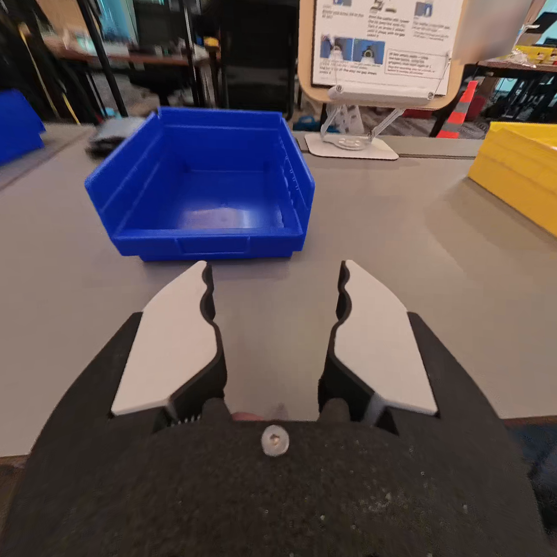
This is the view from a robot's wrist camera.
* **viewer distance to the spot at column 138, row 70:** 2007 millimeters
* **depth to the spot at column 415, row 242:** 347 millimeters
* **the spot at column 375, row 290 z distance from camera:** 100 millimeters
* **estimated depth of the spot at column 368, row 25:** 436 millimeters
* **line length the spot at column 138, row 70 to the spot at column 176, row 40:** 756 millimeters
